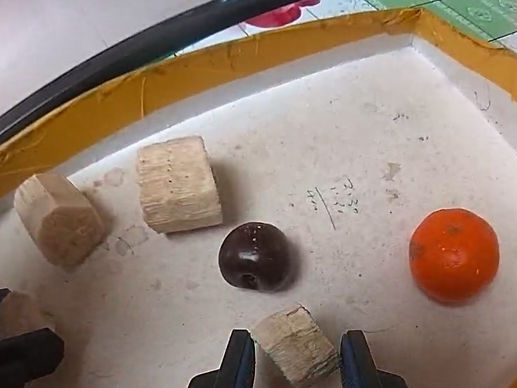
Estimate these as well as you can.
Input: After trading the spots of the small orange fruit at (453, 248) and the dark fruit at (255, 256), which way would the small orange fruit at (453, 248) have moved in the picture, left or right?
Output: left
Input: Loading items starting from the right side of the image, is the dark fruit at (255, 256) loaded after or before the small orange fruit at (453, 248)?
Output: after
